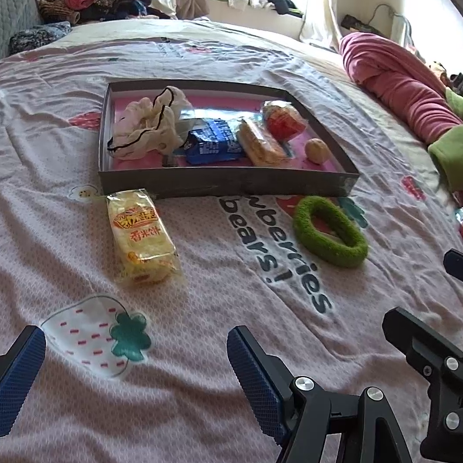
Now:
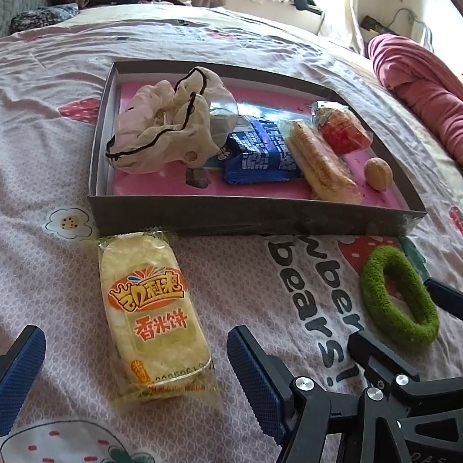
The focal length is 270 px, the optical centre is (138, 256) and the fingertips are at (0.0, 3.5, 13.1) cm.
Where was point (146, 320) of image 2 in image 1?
[136, 232]
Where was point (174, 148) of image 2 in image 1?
[152, 142]
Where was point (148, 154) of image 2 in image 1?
[135, 147]
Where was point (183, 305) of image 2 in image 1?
[157, 223]
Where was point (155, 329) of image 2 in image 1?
[141, 236]
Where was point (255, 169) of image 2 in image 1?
[210, 153]
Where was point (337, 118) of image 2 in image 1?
[277, 112]
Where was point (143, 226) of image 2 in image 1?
[133, 188]
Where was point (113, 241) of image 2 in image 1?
[115, 195]
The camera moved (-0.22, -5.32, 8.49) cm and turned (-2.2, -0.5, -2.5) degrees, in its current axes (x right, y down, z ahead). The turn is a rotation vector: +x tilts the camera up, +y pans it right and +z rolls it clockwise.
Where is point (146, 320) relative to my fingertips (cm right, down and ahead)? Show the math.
In image 1: (136, 232)
Lens distortion: small
With the camera's turn undone = (136, 232) rotated by (2.2, 0.5, 2.5) degrees = (140, 222)
Shift in y = 222 − 320 = -98 px
Pixels from centre = 222 − 256 = -34 px
Depth = (focal length × move down − pixels from centre × move ahead) / shift = (270 × (-5.32) − (-34) × 8.49) / (-98) = (-1436.4 − (-288.66)) / (-98) = -1147.74 / (-98) = 11.7 cm
Right of the camera = (x − centre x) × depth / focal length = (146 − 138) × 11.7 / 270 = 0.3 cm
Down from the camera = (y − centre y) × depth / focal length = (320 − 256) × 11.7 / 270 = 2.8 cm
From the fingertips = (right, down, depth) − fingertips = (0.3, 2.8, 11.7) − (0.0, 3.5, 13.1) = (0.3, -0.7, -1.4) cm
If I closed now, would that point be between the fingertips? maybe
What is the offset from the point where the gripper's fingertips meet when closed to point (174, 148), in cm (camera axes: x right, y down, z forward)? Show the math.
In image 1: (152, 142)
Lens distortion: too large to triangulate
Depth ≈ 15.9 cm
Right of the camera ≈ 2.3 cm
Down from the camera ≈ -6.8 cm
From the fingertips = (right, down, depth) − fingertips = (2.3, -6.8, 15.9) − (0.0, 3.5, 13.1) = (2.3, -10.3, 2.8) cm
If I closed now, would that point be between the fingertips? no
